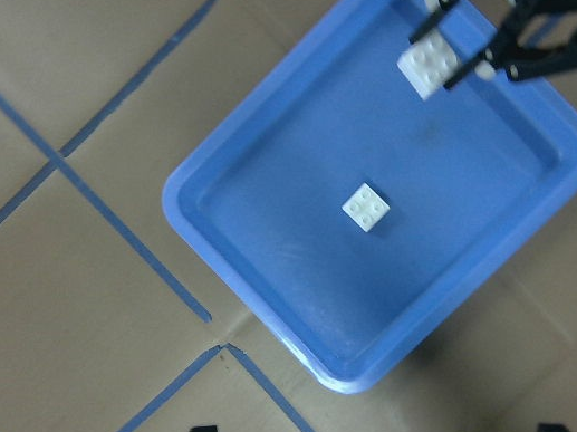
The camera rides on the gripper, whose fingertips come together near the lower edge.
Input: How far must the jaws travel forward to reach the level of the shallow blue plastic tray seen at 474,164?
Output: 34.7cm
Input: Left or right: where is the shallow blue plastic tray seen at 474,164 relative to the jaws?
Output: right
